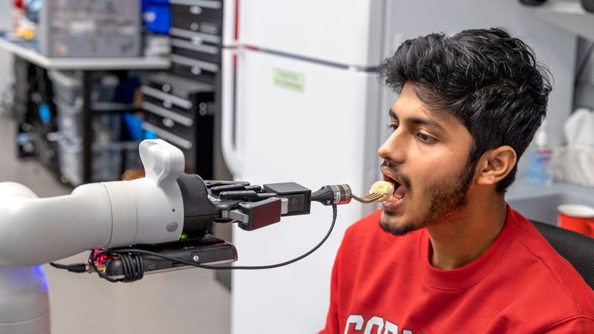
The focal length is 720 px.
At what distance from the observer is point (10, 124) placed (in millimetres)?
7117

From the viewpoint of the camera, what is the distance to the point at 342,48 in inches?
77.1

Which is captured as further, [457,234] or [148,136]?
[148,136]

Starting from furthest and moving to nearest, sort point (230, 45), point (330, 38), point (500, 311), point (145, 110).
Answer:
1. point (145, 110)
2. point (230, 45)
3. point (330, 38)
4. point (500, 311)

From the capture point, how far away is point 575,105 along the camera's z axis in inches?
93.0

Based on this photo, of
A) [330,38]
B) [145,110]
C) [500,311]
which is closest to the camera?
[500,311]

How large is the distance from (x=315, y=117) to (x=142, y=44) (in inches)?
111

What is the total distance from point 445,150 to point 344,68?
822mm

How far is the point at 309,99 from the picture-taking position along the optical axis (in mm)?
2105

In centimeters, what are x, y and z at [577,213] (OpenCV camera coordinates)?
(71, 12, 183)

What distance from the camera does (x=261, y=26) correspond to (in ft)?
7.60

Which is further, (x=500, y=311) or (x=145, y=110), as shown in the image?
(x=145, y=110)

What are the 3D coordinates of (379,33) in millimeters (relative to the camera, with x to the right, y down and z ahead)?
(219, -354, 1901)

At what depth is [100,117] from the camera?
4.57m

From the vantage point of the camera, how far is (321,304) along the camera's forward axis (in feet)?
7.04

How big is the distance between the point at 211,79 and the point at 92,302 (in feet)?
4.63

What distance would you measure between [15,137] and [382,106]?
4.41 meters

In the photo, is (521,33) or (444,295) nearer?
(444,295)

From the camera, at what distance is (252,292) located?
2469 mm

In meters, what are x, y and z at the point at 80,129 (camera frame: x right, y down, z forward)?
(-1.34, -0.23, 4.46)

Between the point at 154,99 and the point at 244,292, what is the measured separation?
202 cm

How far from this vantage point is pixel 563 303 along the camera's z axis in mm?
1085

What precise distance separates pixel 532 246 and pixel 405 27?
883 mm
